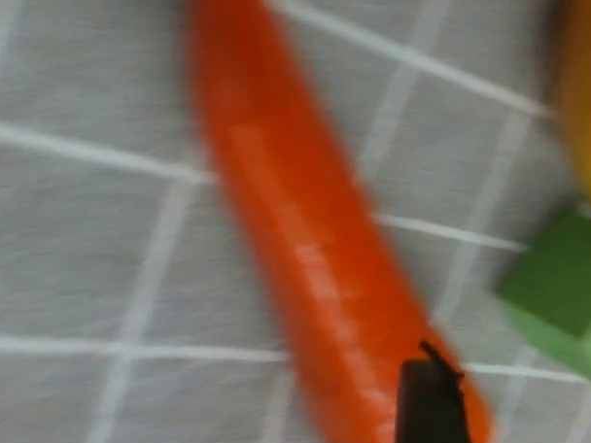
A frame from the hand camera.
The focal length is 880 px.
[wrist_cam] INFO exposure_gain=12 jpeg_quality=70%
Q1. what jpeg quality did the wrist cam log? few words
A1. 70% jpeg quality

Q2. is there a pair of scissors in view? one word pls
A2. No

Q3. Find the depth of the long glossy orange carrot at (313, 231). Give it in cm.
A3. 17.3

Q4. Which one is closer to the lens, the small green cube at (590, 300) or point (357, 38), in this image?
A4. point (357, 38)

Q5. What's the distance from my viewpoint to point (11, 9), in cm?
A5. 14.9

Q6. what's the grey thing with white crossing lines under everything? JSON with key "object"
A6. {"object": "grey surface with a white grid pattern"}

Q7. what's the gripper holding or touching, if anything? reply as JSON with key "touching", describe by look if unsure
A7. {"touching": "possibly the long orange-red object, contact not clear"}

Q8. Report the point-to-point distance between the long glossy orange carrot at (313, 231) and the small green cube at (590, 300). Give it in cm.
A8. 10.0

